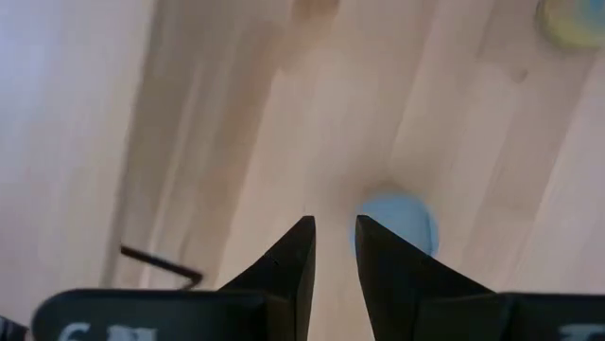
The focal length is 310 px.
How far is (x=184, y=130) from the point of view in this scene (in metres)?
0.349

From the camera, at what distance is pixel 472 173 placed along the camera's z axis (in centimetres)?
29.0

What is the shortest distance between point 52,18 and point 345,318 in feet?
1.157

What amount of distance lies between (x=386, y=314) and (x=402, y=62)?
27.8cm

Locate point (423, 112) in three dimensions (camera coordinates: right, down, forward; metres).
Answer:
(0.115, -0.060, 0.297)

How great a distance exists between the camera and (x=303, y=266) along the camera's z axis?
69 millimetres

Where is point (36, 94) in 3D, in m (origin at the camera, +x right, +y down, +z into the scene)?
(-0.186, -0.055, 0.210)

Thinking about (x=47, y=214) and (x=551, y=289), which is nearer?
(x=47, y=214)

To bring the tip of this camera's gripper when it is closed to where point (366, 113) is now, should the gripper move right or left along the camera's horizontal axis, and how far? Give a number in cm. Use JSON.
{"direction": "right", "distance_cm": 5.1}

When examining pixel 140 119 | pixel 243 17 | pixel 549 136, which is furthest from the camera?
pixel 243 17

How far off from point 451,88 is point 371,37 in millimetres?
92

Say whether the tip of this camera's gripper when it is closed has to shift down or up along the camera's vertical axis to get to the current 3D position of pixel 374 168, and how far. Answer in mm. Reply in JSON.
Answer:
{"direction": "up", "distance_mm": 25}

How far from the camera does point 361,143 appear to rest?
1.017 ft

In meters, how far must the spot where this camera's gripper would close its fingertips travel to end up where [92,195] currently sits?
0.179

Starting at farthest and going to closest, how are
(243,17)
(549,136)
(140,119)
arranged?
(243,17)
(549,136)
(140,119)

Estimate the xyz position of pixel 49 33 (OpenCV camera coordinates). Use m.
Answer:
(-0.174, -0.095, 0.206)

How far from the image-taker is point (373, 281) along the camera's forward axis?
0.083 metres

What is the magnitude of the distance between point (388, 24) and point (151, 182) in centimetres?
31.2

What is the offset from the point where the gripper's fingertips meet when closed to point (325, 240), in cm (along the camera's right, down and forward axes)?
(1.1, 5.0, 21.1)

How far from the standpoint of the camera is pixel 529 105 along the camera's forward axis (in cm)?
27.9

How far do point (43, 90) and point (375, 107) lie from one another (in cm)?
26.9

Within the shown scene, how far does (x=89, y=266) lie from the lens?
0.205m

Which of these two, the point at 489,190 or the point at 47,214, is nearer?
the point at 47,214

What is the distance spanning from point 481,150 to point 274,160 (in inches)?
8.04

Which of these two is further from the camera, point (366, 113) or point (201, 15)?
point (201, 15)

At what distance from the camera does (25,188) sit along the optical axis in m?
0.214

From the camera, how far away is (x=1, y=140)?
0.217m
